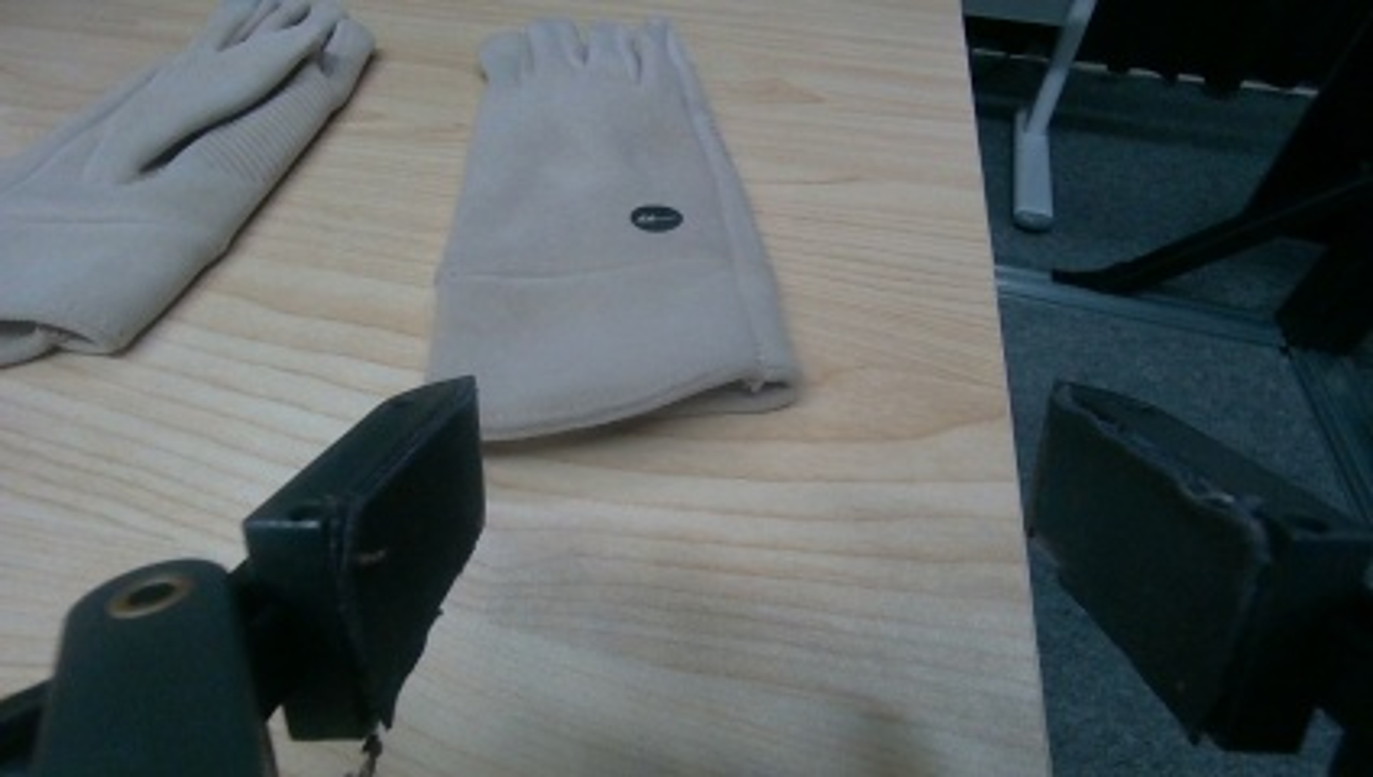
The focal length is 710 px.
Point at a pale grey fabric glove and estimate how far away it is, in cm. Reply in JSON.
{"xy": [607, 318], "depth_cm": 17.0}
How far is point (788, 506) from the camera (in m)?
0.146
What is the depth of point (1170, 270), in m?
1.131
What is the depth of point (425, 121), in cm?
27.0
